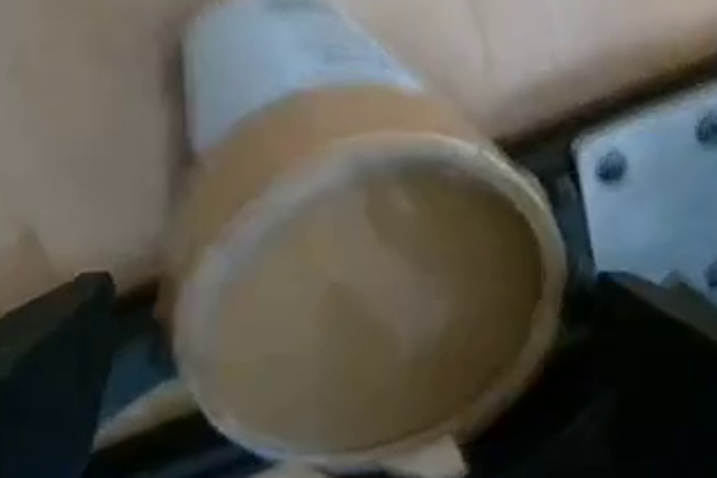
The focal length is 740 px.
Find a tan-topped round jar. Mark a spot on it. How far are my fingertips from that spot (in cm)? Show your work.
Where the fingertips would meet: pixel (362, 311), depth ~ 10.9 cm
Tan-topped round jar: pixel (346, 285), depth ~ 10.7 cm
Forward = object depth - fingertip depth = 10.7 - 10.9 = -0.2 cm
Right of the fingertips ~ -0.3 cm
Down from the fingertips ~ -0.4 cm
Total distance = sqrt(forward**2 + right**2 + down**2) = sqrt((-0.2)**2 + (-0.3)**2 + (-0.4)**2) = 0.5 cm
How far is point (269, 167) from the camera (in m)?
0.098
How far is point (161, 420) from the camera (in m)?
0.242
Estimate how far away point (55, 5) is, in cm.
18.6
